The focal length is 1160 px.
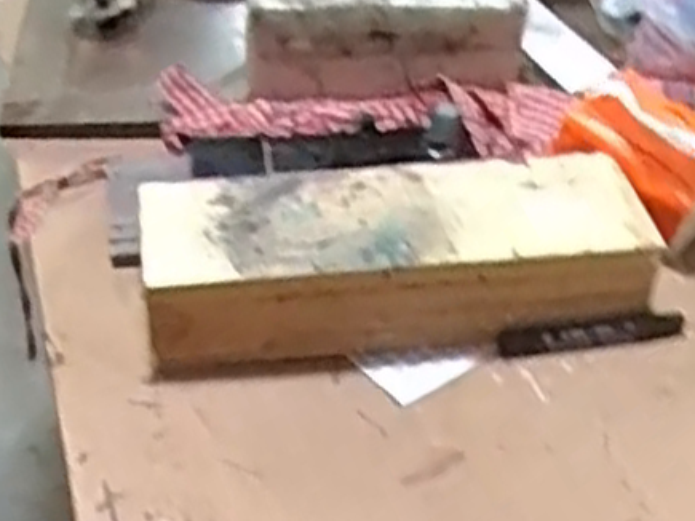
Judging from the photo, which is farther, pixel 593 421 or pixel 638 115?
pixel 638 115

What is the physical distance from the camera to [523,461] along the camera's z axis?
0.735 metres

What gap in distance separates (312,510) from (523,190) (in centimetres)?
28.0

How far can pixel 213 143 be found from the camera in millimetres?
965

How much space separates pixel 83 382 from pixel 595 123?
16.33 inches

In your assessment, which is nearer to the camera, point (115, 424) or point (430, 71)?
point (115, 424)

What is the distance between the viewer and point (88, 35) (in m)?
1.102

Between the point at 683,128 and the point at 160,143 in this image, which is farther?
the point at 160,143

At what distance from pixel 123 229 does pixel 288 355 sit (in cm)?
17.3

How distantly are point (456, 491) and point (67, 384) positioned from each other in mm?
267

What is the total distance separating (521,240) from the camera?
78.5 centimetres

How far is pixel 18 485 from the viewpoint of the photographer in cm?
183.2

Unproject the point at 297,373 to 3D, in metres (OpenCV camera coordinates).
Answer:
(-0.033, 0.076, 0.783)

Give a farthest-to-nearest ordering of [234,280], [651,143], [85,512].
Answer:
1. [651,143]
2. [234,280]
3. [85,512]

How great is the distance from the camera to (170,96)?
101.0 cm

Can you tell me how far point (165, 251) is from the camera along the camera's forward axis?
2.477 ft

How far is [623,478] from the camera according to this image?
2.375ft

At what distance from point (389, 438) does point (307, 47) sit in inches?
14.34

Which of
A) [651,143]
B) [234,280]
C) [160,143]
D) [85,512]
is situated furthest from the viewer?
[160,143]

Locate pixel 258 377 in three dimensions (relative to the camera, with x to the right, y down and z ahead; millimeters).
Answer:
(-60, 79, 777)

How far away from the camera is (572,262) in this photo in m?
0.771

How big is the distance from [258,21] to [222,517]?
1.449ft

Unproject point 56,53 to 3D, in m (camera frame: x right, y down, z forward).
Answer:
(-0.273, -0.194, 1.084)
